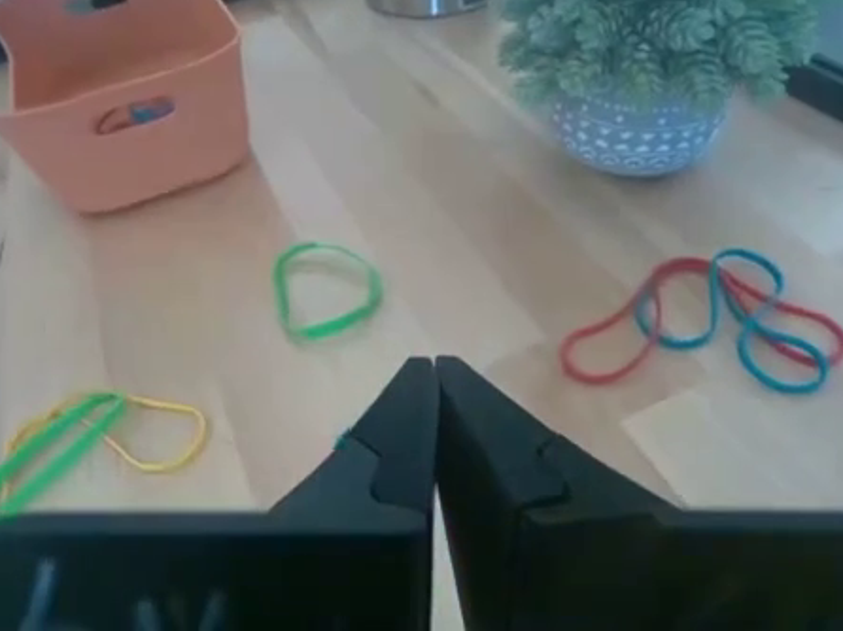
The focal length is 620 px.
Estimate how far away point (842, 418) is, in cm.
23.3
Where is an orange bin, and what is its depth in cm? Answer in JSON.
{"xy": [125, 127], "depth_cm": 32.6}
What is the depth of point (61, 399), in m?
0.276
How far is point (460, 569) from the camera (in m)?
0.087
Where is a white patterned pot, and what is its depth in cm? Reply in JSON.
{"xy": [641, 140], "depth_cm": 30.8}
